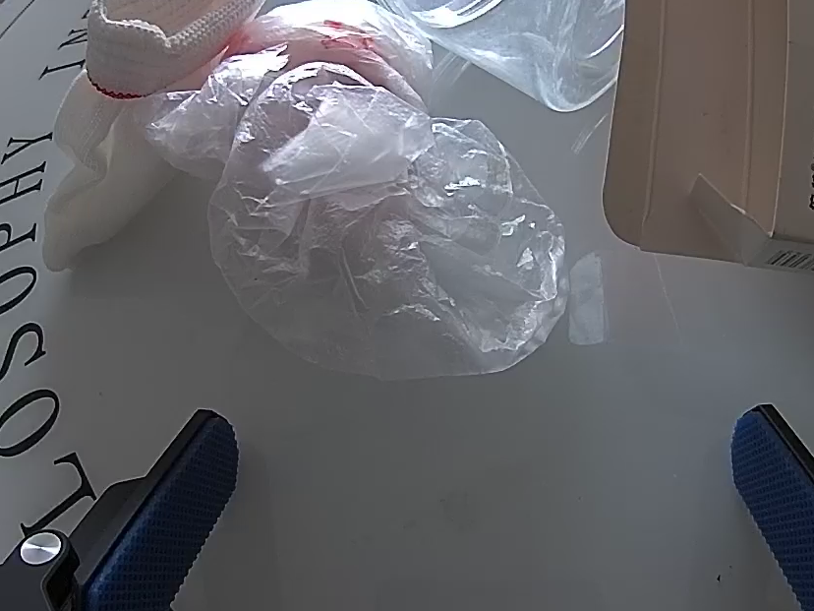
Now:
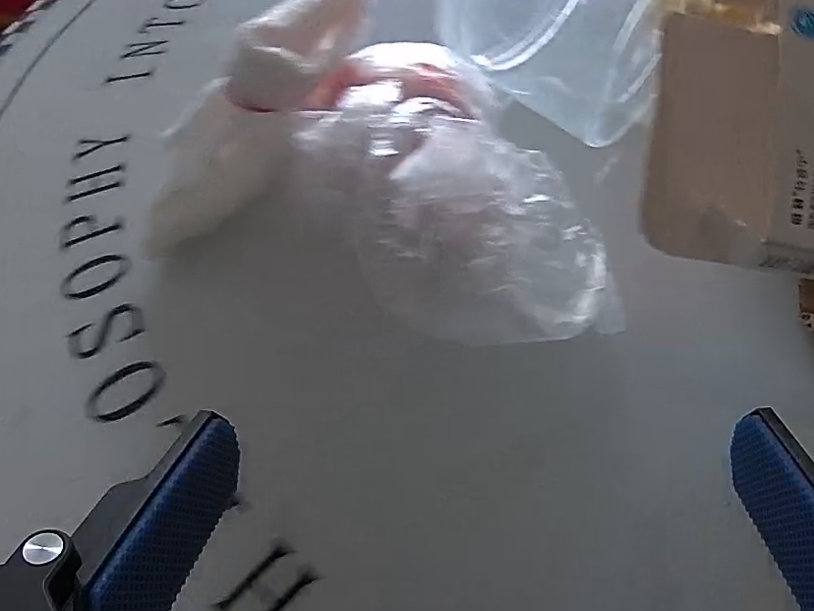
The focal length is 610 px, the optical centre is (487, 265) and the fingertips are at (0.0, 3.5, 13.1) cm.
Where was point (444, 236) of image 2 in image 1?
[330, 240]
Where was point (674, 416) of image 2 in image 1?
[650, 457]
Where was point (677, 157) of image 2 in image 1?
[654, 123]
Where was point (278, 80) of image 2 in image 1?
[137, 58]
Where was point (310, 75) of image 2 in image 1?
[179, 48]
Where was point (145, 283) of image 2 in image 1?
[48, 299]
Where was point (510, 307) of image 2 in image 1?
[427, 329]
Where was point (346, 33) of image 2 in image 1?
out of view
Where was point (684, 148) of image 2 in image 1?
[663, 110]
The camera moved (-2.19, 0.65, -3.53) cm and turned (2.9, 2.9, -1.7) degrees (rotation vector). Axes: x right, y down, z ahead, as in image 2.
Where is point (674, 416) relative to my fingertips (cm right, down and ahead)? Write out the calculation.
Match in image 1: (650, 457)
Lens distortion: small
Without the rotation = (650, 457) rotated by (-2.9, -2.9, 1.7) degrees = (614, 493)
Parallax in y = 493 - 416 = 77 px
Pixels from centre = 493 - 265 = 228 px
Depth = (focal length * move down - pixels from centre * move ahead) / parallax = (610 * 0.65 - 228 * (-3.53)) / 77 = (396.5 - (-804.84)) / 77 = 1201.34 / 77 = 15.6 cm
Right of the camera ~ 5.1 cm
Down from the camera ~ 4.1 cm
Offset = (right, down, depth) - fingertips = (5.1, 4.1, 15.6) - (0.0, 3.5, 13.1) = (5.1, 0.6, 2.5) cm
Between the fingers? no
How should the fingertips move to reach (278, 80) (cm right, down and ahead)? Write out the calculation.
Match in image 1: (137, 58)
Lens distortion: too large to triangulate
Depth by eye ~ 14.2 cm
Right of the camera ~ -5.3 cm
Down from the camera ~ -4.7 cm
Offset = (right, down, depth) - fingertips = (-5.3, -4.7, 14.2) - (0.0, 3.5, 13.1) = (-5.3, -8.2, 1.1) cm
Between the fingers? no
